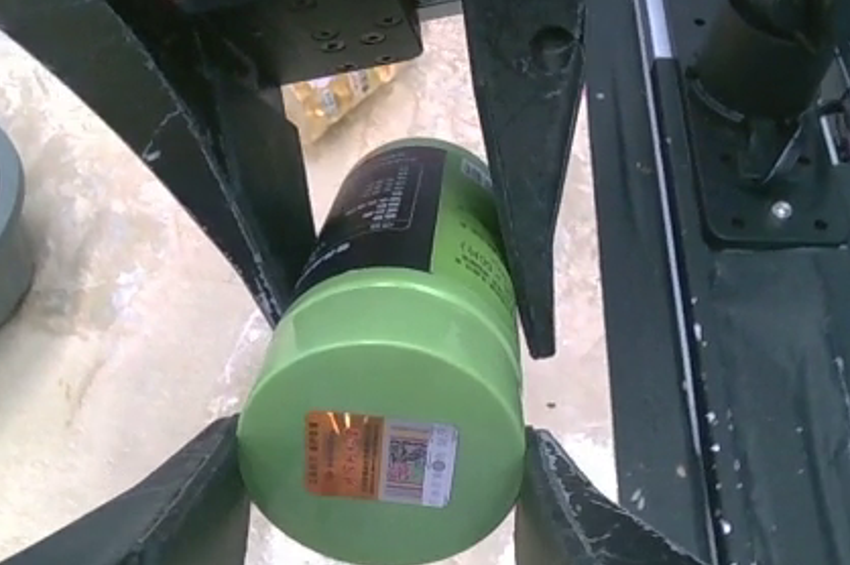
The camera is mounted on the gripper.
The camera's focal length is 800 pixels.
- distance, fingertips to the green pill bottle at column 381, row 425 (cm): 2.1
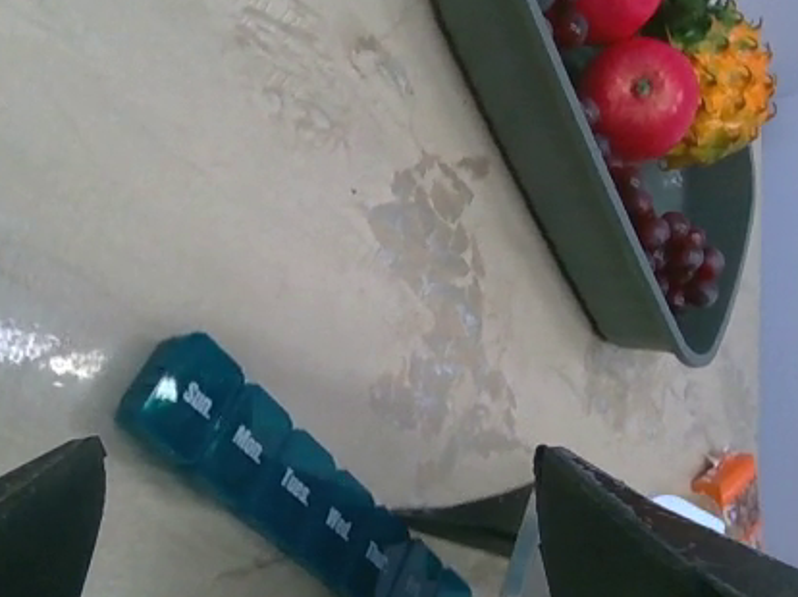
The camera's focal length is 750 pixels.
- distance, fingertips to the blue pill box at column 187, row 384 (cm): 11.4
